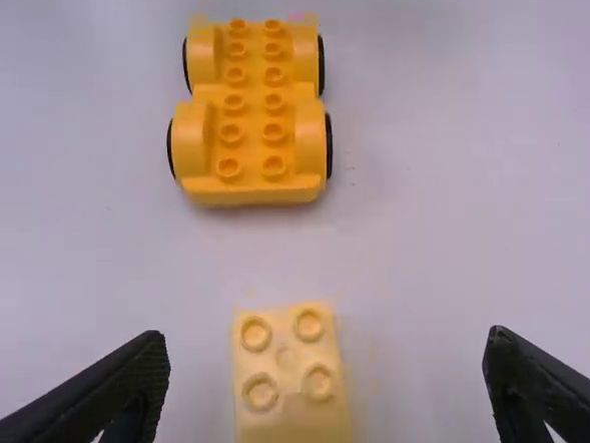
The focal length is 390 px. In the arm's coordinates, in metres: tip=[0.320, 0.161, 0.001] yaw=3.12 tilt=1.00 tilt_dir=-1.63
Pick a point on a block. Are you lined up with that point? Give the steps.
Block: pixel (289, 378)
Where the gripper would land if lowered vertically: (320, 366)
Error right in the image ≈ -0.009 m
Error up in the image ≈ -0.003 m
Image right, in the arm's axes = (cos(yaw), sin(yaw)) = (cos(3.12), sin(3.12)) = (-1.000, 0.022)
Image up, in the arm's axes = (-sin(yaw), cos(yaw)) = (-0.022, -1.000)
Move = error right · image right + error up · image up = -0.009 · (-1.000, 0.022) + (-0.003) · (-0.022, -1.000) = (0.009, 0.003) m
Target = tip + move = (0.320, 0.161) + (0.009, 0.003) = (0.329, 0.164) m
Length of the move = √(0.009² + 0.003²) = 0.009 m
Lined up (within 0.02 m)? 0.009 < 0.02, so yes
